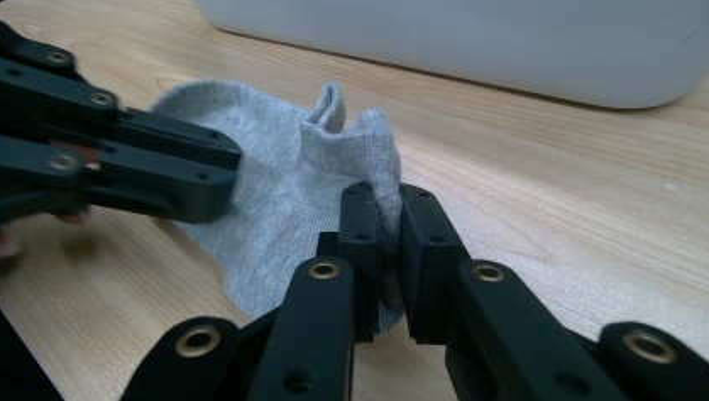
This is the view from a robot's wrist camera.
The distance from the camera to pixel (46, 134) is 5.0 in.
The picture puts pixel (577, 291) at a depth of 4.7 in.
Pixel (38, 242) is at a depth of 7.1 in.
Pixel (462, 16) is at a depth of 5.9 in.
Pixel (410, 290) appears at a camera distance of 3.2 in.
